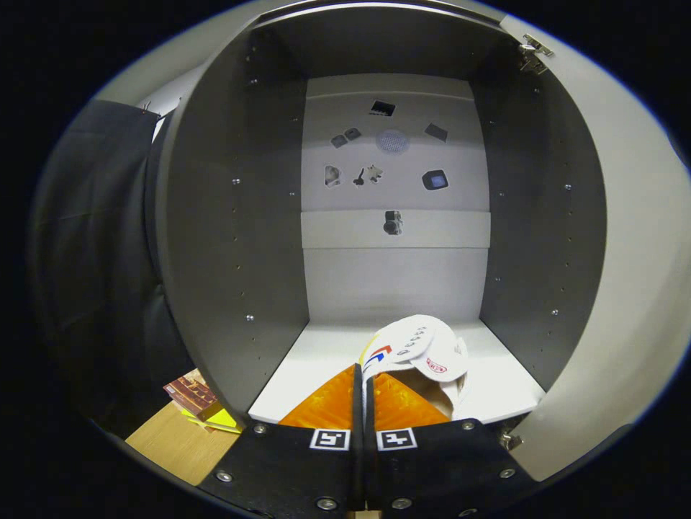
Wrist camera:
Which one is less deep in the scene, the small printed box at pixel (196, 400) or the grey shoe cabinet at pixel (222, 238)?
the grey shoe cabinet
Looking at this photo, what's the depth of the spot at (403, 186)?
approx. 35.6 centimetres
How far does the spot at (189, 333) lie from the point of view of this shot?
approx. 13.8 centimetres
What's the range from the camera to the spot at (399, 137)?
approx. 34.5 centimetres
Estimate the distance between the camera and the spot at (336, 132).
approx. 35.6 centimetres
the spot at (481, 412) vs the spot at (365, 378), which is further away
the spot at (481, 412)
